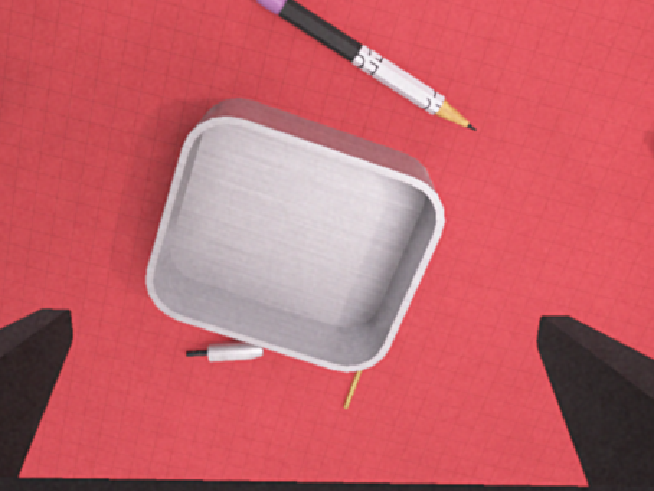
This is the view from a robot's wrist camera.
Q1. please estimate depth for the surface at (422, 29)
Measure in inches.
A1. The range from the camera to the surface at (422, 29) is 12.6 in.

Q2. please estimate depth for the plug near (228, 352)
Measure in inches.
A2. The range from the camera to the plug near (228, 352) is 15.1 in.

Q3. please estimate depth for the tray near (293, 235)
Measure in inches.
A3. The range from the camera to the tray near (293, 235) is 14.2 in.

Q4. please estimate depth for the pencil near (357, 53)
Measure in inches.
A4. The range from the camera to the pencil near (357, 53) is 12.4 in.

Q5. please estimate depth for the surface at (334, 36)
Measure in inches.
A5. The range from the camera to the surface at (334, 36) is 12.3 in.

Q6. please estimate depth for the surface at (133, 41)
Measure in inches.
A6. The range from the camera to the surface at (133, 41) is 12.7 in.

